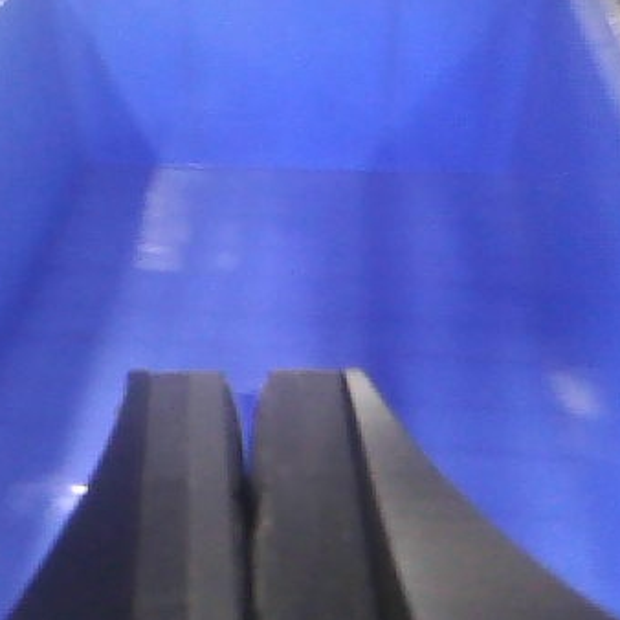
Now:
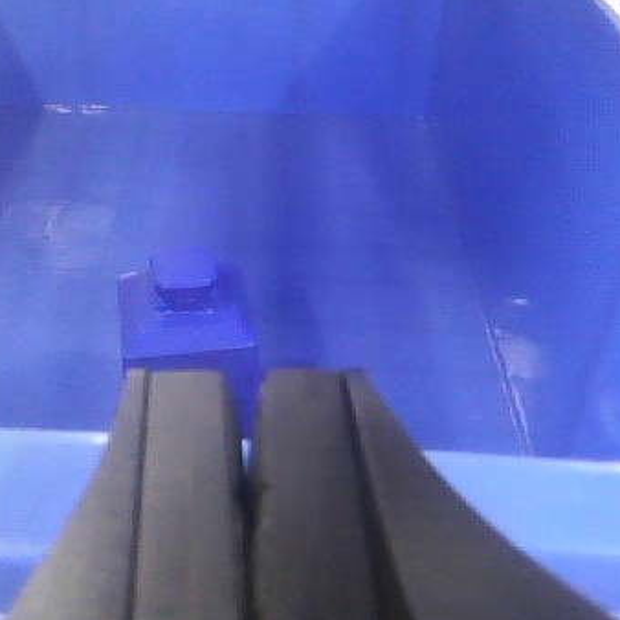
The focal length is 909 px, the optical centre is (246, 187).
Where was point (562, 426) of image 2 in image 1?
[616, 522]
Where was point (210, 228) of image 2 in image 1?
[310, 300]
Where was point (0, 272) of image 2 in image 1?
[134, 346]
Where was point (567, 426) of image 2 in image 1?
out of view
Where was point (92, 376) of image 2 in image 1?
hidden
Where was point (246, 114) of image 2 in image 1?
[340, 173]
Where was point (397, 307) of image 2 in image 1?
[477, 385]
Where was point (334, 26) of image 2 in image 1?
[421, 96]
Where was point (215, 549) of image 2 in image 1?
on the gripper
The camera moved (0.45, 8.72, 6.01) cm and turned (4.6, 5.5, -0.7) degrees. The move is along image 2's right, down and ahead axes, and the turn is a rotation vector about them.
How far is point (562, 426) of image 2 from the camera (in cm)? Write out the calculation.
In image 1: (616, 522)
Lens distortion: small
Without the rotation = (616, 522) rotated by (-4.6, -5.5, 0.7) degrees = (524, 599)
Parallax in y = 599 − 426 = 173 px
Pixels from centre = 599 − 187 = 412 px
Depth = (focal length × move down − pixels from centre × move ahead) ÷ parallax = (909 × 8.72 − 412 × 6.01) ÷ 173 = (7926.48 − 2476.12) ÷ 173 = 5450.36 ÷ 173 = 31.5 cm
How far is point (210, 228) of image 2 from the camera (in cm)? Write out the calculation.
In image 1: (310, 300)
Lens distortion: small
Without the rotation = (310, 300) rotated by (-4.6, -5.5, 0.7) degrees = (221, 375)
Parallax in y = 375 − 228 = 147 px
Pixels from centre = 375 − 187 = 188 px
Depth = (focal length × move down − pixels from centre × move ahead) ÷ parallax = (909 × 8.72 − 188 × 6.01) ÷ 147 = (7926.48 − 1129.88) ÷ 147 = 6796.6 ÷ 147 = 46.2 cm
